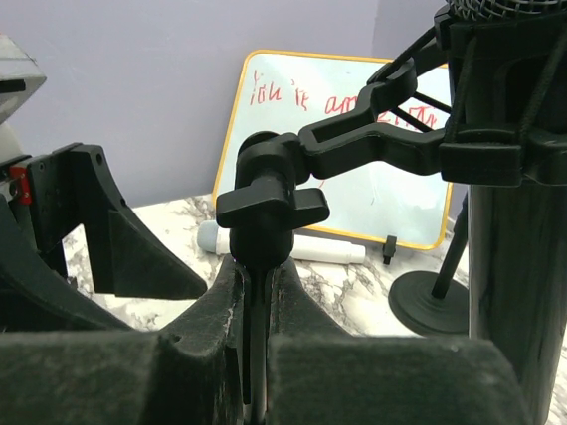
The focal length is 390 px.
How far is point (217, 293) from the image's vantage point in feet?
0.339

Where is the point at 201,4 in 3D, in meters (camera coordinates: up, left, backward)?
(0.316, 0.124, -0.588)

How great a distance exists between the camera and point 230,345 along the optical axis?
8.0 cm

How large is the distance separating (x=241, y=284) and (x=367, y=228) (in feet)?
1.529

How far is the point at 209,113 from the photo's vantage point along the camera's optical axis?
0.676 metres

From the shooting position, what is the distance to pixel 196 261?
533 millimetres

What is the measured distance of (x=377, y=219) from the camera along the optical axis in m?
0.558

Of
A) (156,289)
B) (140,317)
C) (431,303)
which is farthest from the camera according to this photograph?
(431,303)

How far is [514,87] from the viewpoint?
9.5 cm

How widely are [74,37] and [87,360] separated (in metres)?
0.618

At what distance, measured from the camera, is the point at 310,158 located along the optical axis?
112 millimetres

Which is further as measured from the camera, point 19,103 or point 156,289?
point 156,289

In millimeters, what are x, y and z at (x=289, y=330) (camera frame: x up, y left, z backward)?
(-24, -1, -80)

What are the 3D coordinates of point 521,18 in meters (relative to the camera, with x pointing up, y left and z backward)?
(0.043, -0.053, -0.086)

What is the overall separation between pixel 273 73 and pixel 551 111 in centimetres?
58.0

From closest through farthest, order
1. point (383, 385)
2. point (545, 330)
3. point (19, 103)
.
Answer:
1. point (383, 385)
2. point (545, 330)
3. point (19, 103)

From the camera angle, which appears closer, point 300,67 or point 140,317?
point 140,317

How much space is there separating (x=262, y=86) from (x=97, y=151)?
43.2 cm

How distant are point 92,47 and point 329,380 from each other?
24.84 inches

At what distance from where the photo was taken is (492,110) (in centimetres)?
9.9

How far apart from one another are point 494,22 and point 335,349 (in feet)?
0.299

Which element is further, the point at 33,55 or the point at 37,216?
the point at 33,55

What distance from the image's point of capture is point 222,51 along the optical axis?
63.6cm
